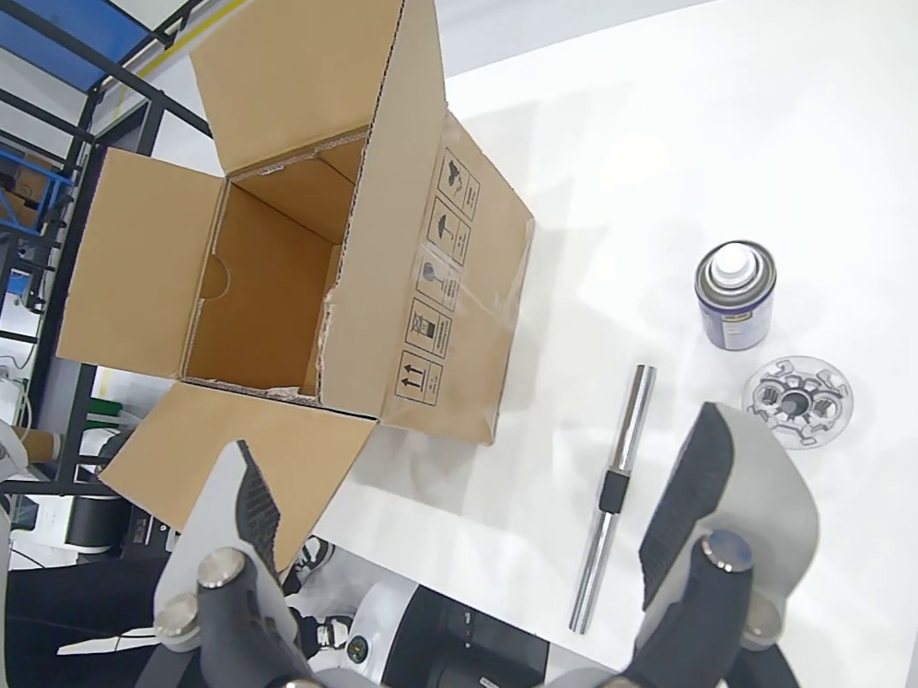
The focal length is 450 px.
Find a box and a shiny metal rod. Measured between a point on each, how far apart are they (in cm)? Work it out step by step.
Box: at (323, 244), depth ≈ 58.9 cm
Shiny metal rod: at (613, 487), depth ≈ 35.7 cm
Offset across the image ≈ 42.0 cm
Depth offset = 58.9 - 35.7 = 23.2 cm
Straight-line distance = √(offset across the image² + depth offset²) = √(42.0² + 23.2²) = 48.0 cm
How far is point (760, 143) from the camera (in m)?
0.343
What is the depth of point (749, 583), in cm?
7.1
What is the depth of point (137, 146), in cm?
77.9
